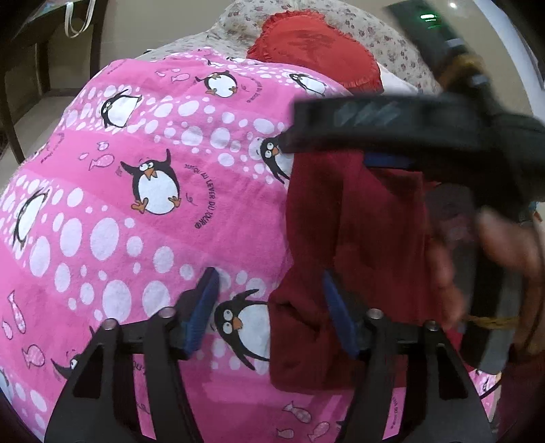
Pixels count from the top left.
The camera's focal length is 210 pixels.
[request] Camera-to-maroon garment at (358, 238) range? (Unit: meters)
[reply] About 0.145 metres
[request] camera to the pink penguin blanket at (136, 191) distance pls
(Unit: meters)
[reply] About 0.115 metres
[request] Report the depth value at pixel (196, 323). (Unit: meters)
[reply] About 0.077 metres
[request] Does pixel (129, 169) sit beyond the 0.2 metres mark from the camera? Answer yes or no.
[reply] No
